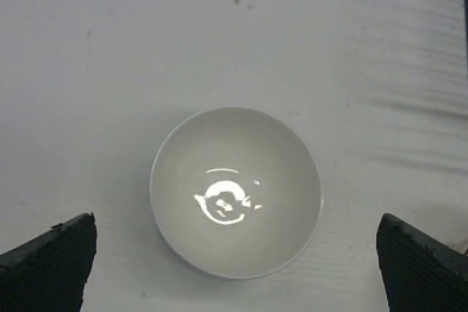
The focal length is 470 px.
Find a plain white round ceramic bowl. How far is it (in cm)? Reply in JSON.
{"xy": [237, 192], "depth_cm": 37.0}
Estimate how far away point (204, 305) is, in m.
0.366
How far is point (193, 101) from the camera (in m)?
0.413
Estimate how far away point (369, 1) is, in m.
0.485
